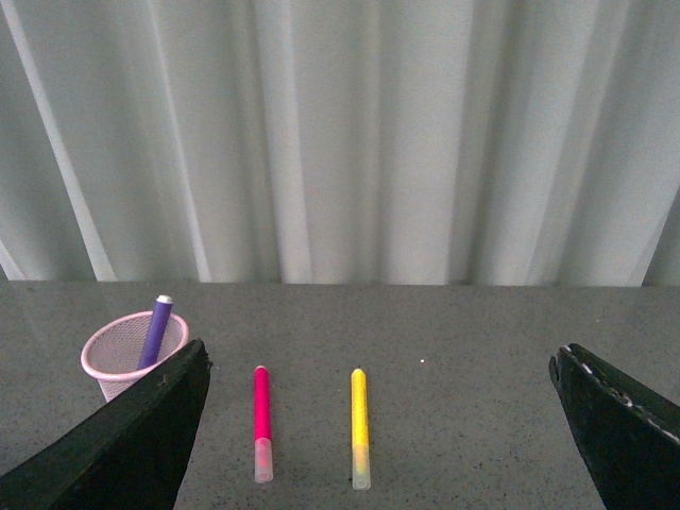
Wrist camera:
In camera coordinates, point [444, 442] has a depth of 40.1 centimetres.
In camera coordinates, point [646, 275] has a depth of 63.9 centimetres.
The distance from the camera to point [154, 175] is 62.0 centimetres.
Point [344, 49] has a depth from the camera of 50.1 centimetres.
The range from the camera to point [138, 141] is 59.5 centimetres.
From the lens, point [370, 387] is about 46.5 centimetres away.
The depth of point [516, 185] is 58.0 centimetres.
